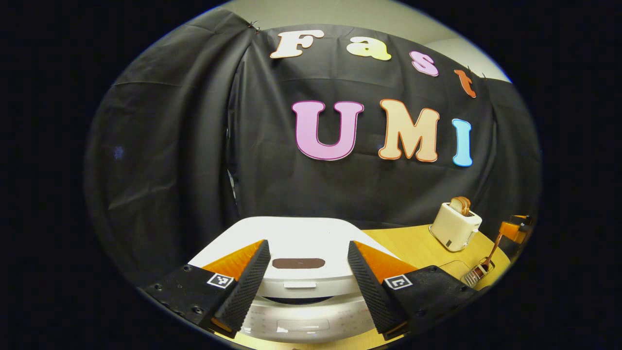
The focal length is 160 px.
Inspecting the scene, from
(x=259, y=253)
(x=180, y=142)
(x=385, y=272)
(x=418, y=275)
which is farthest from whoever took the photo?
(x=180, y=142)

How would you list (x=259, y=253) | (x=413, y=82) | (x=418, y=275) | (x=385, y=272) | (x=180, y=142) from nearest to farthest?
(x=418, y=275), (x=385, y=272), (x=259, y=253), (x=180, y=142), (x=413, y=82)

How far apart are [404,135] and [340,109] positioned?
1.034 feet

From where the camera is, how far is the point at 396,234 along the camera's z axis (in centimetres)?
53.7

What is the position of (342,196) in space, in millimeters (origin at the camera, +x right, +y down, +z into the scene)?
(155, 98, 709)

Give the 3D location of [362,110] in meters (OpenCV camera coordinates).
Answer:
(0.225, -0.326, 0.583)

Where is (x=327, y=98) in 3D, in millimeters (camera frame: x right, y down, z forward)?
(81, -402, 610)

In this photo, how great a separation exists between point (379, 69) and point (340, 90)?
10.60 inches

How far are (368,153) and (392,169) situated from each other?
0.501ft

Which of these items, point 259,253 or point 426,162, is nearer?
point 259,253

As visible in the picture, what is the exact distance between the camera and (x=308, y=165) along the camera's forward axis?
0.697m

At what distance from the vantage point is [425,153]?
60.3cm

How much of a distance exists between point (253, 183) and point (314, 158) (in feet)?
1.003

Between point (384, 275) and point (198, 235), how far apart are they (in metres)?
0.682

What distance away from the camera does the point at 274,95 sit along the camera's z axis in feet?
2.072

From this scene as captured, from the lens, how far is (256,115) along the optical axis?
626mm

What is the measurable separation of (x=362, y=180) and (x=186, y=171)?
729mm

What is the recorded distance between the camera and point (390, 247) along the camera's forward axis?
18.28 inches

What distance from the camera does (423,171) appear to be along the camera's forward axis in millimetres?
627

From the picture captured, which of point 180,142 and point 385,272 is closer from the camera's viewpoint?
point 385,272

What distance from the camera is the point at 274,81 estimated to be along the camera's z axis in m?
0.623

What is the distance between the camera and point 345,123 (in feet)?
2.027
